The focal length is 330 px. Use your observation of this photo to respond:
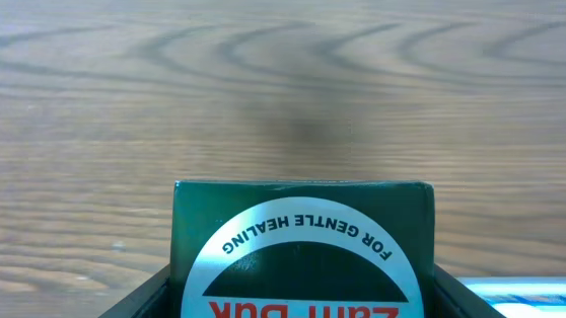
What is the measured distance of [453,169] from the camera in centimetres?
32.8

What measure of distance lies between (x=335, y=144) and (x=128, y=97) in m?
0.229

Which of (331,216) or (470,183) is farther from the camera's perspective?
(470,183)

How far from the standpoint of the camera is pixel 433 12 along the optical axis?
400 mm

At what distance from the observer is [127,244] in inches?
11.99

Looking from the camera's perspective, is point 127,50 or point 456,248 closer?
point 456,248

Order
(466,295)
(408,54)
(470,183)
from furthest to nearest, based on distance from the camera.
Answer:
(408,54), (470,183), (466,295)

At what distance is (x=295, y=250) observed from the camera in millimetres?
75

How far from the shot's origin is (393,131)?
344 millimetres

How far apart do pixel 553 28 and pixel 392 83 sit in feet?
0.728

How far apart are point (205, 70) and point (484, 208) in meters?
0.325

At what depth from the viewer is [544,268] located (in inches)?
11.54

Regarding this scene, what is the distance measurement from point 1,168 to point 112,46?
0.172 m

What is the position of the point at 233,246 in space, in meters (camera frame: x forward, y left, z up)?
(0.076, 0.011, -0.020)

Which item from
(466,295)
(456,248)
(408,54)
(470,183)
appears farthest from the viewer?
(408,54)

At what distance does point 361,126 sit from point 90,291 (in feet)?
0.983

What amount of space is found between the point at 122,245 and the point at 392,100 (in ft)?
1.009

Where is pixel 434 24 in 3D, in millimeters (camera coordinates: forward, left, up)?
(394, -184, 163)

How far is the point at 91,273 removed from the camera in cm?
29.5

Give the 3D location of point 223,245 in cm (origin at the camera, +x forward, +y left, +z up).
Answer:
(7.6, 1.4, -2.0)

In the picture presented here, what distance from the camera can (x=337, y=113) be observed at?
35.2 centimetres

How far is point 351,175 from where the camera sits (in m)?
0.327

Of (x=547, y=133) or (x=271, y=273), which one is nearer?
(x=271, y=273)
